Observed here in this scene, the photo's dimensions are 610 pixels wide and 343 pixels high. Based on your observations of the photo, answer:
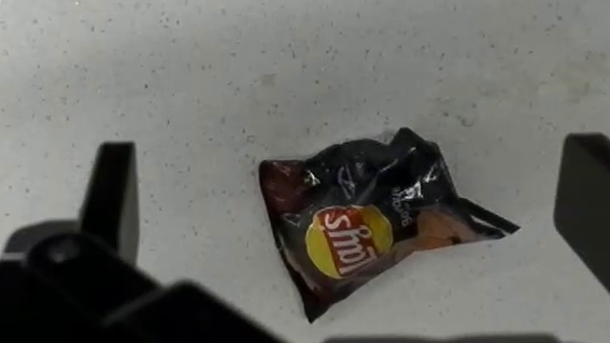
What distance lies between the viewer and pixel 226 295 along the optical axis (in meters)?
0.569

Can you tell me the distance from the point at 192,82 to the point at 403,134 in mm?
156

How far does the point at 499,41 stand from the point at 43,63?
0.309 metres

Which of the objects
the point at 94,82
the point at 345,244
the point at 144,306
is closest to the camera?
the point at 144,306

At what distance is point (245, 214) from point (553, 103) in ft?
0.774

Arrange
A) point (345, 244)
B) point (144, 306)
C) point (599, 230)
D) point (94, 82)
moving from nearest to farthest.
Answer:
point (144, 306) → point (599, 230) → point (94, 82) → point (345, 244)

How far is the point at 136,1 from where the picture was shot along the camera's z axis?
0.473 m

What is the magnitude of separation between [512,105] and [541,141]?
1.54 inches

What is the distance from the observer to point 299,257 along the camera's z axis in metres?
0.565

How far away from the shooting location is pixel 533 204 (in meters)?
0.621

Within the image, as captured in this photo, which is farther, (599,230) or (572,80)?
(572,80)

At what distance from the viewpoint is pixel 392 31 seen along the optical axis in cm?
53.4

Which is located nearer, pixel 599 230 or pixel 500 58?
pixel 599 230

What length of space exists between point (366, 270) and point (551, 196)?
0.154 metres

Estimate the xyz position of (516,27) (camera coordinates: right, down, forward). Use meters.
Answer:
(0.144, -0.101, 0.562)

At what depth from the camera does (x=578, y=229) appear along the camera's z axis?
0.535ft

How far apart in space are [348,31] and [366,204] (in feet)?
0.401

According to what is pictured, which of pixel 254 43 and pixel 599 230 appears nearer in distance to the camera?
pixel 599 230

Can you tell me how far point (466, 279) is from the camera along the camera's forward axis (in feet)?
2.056

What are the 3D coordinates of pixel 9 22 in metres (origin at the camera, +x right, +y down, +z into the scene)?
(-0.179, -0.090, 0.453)

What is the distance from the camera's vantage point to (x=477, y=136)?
584 millimetres

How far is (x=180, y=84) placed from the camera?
19.74 inches

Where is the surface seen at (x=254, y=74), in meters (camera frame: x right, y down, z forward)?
(-0.033, -0.064, 0.515)
